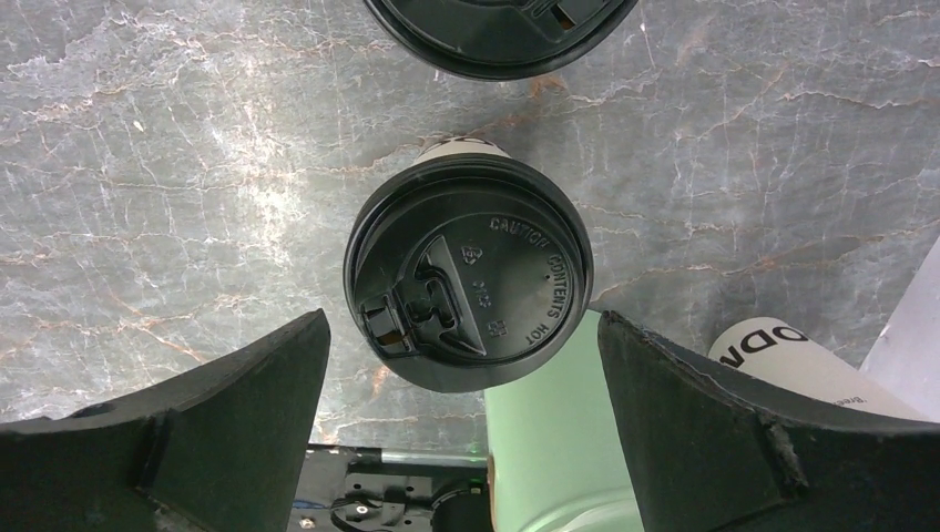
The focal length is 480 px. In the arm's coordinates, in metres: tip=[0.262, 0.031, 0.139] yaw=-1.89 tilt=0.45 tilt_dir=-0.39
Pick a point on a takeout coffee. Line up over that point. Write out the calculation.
Takeout coffee: pixel (468, 286)
Going straight down, the gripper lands at: (461, 296)
Gap right in the image ≈ 0.002 m
Gap up in the image ≈ 0.004 m
Image right, in the arm's axes = (cos(yaw), sin(yaw)) = (cos(-1.89), sin(-1.89)) = (-0.314, -0.949)
Image up, in the arm's axes = (-sin(yaw), cos(yaw)) = (0.949, -0.314)
Move = gap right × image right + gap up × image up = 0.002 × (-0.314, -0.949) + 0.004 × (0.949, -0.314) = (0.003, -0.003) m
Goal = tip + move = (0.262, 0.031) + (0.003, -0.003) = (0.265, 0.028) m
Distance to move = √(0.003² + (-0.003)²) = 0.004 m
Lined up already (within 0.02 m)? 0.004 < 0.02, so yes
